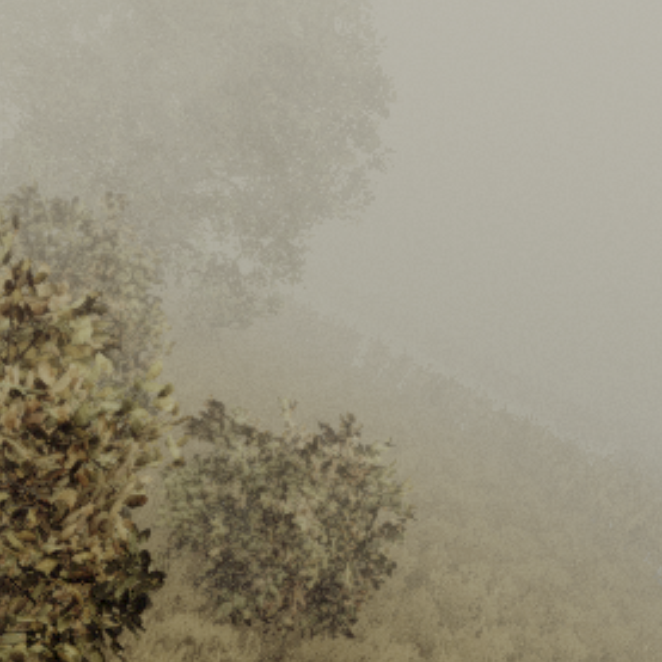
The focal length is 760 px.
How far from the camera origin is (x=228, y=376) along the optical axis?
21886mm

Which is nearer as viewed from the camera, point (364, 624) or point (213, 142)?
point (364, 624)

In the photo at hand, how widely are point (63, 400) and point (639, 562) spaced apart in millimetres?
18903

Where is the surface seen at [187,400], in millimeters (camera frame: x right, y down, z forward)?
(-2772, 1292, 17151)

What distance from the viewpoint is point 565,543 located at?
19.3m

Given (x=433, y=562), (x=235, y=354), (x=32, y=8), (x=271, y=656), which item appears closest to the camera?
(x=271, y=656)

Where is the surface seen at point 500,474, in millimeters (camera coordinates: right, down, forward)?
(5711, 4644, 25668)

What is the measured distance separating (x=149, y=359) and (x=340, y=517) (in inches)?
147

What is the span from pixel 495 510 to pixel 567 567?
2244mm

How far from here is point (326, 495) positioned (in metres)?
9.92

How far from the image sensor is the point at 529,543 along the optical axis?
1813cm

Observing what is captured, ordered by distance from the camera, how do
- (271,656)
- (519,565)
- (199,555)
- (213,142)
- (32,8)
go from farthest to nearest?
(32,8), (213,142), (519,565), (199,555), (271,656)

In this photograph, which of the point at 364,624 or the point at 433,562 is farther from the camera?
the point at 433,562

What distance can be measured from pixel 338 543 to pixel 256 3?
17361 millimetres

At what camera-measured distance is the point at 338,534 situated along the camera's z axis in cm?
1077

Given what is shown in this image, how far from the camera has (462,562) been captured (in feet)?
49.1

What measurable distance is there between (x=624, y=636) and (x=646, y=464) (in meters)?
30.8

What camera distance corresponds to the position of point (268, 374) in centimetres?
2371

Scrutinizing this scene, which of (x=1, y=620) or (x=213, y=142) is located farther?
(x=213, y=142)

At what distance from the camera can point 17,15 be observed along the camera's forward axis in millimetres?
28305
